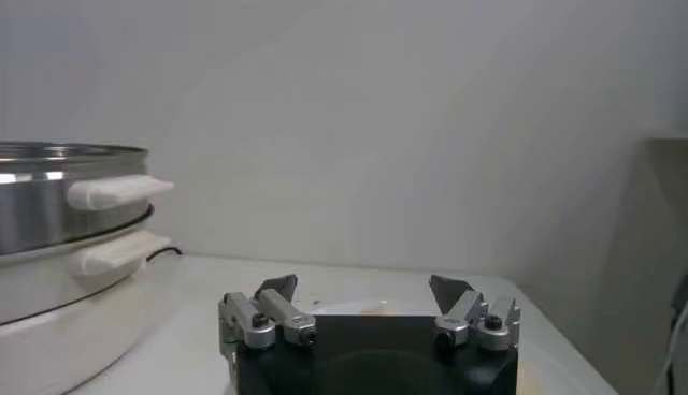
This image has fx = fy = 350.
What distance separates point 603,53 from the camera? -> 541mm
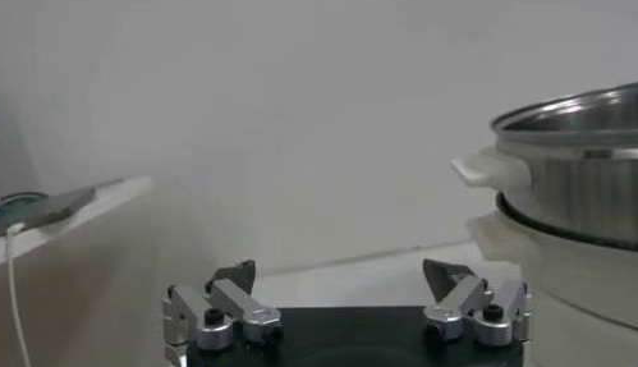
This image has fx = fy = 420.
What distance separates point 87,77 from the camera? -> 694mm
